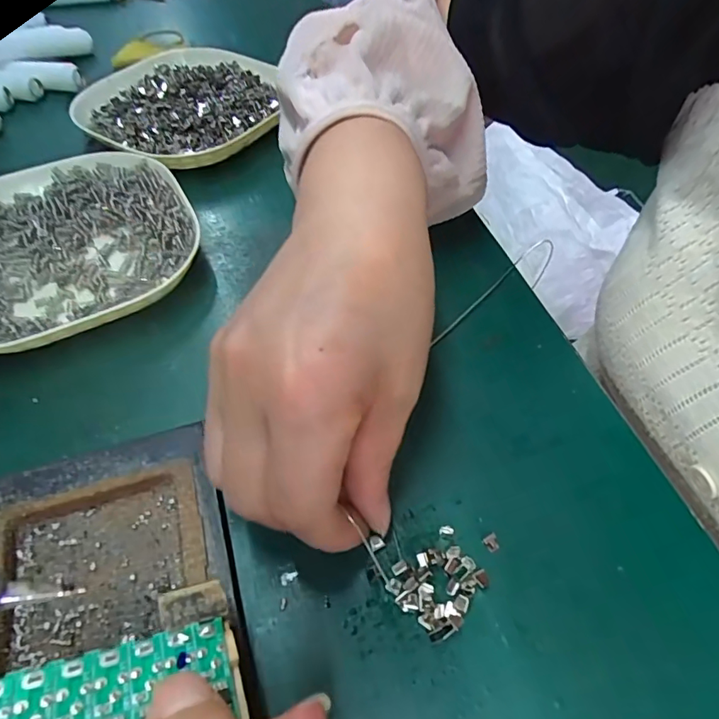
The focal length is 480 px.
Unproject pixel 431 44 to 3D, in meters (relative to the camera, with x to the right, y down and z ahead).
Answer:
(0.035, -0.152, 0.233)

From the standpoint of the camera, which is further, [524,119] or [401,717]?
[524,119]

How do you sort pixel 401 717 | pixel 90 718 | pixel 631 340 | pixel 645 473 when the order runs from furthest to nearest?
pixel 631 340, pixel 645 473, pixel 401 717, pixel 90 718

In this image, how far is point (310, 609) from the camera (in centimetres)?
17.3

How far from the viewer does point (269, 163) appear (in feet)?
1.13

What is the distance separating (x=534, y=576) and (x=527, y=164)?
0.72 metres

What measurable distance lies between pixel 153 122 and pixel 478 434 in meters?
0.32

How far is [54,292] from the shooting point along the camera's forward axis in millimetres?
260

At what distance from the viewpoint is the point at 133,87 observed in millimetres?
374

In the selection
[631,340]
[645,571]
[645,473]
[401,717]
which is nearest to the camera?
[401,717]

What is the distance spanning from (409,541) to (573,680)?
6.8 centimetres

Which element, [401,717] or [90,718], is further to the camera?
[401,717]

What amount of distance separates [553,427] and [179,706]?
17.2 centimetres

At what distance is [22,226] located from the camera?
285mm

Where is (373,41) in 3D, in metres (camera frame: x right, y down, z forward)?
(0.006, -0.144, 0.219)

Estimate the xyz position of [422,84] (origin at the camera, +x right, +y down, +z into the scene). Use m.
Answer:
(0.030, -0.131, 0.230)

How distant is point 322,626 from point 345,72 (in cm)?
23.0

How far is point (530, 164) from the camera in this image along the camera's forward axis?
0.76 m

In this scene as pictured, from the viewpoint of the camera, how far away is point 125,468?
194 millimetres

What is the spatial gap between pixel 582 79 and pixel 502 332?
0.410 feet

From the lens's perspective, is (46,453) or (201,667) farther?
(46,453)

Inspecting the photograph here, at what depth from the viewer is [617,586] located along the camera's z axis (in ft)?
0.58

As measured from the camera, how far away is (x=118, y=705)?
11.7cm
